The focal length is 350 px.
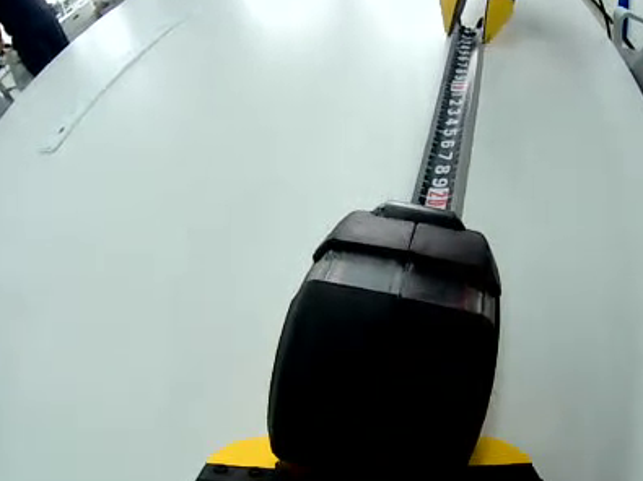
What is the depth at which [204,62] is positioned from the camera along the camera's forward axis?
12.14 inches

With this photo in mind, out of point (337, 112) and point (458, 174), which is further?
point (337, 112)

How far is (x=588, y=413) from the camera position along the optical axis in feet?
0.34

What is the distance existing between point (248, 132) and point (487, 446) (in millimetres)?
224

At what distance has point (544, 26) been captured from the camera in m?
0.28

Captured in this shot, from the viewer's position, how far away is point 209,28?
0.37 meters

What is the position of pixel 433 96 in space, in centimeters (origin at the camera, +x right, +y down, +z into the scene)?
(7.4, -10.3, 21.7)

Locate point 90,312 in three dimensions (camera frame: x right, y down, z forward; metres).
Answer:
(-0.150, 0.040, 0.180)

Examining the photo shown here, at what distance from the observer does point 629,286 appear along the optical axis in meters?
0.13

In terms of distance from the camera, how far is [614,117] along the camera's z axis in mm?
188

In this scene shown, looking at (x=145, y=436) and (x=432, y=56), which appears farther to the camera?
(x=432, y=56)

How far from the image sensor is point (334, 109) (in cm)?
22.4

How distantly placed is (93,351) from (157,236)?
0.08m

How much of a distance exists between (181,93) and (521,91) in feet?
0.95

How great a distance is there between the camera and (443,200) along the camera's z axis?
16.1 centimetres

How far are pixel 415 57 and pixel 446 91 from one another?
0.225 feet

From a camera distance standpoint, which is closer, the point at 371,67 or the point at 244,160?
the point at 244,160
